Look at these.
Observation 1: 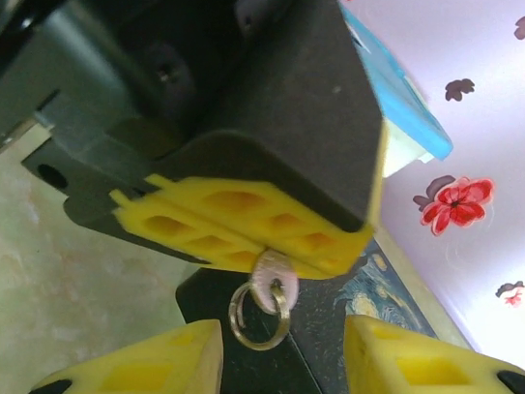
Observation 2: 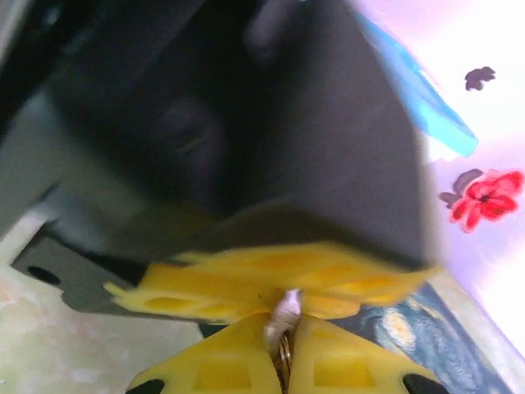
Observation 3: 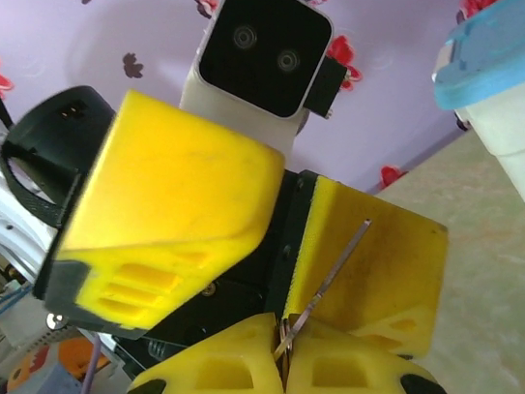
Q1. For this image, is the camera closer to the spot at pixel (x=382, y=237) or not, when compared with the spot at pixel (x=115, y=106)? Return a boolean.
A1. True

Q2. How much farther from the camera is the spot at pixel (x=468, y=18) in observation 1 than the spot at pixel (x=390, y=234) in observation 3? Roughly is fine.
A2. 464 millimetres

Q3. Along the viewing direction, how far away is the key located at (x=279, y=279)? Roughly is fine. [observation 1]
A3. 83 millimetres

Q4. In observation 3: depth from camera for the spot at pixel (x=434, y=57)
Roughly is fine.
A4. 660 millimetres

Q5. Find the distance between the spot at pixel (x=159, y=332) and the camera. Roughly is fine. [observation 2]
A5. 257 millimetres

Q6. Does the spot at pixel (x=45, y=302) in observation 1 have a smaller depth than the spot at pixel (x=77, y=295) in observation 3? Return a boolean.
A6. False

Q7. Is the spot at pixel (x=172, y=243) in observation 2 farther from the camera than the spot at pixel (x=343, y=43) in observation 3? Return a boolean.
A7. False

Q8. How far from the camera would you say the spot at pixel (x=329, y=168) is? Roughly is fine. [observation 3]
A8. 703 millimetres

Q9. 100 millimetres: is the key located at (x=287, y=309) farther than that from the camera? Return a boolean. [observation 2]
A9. False

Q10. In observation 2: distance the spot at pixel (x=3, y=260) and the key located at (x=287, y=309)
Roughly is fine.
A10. 218 millimetres

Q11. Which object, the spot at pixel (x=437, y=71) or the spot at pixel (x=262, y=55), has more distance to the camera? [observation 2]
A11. The spot at pixel (x=437, y=71)

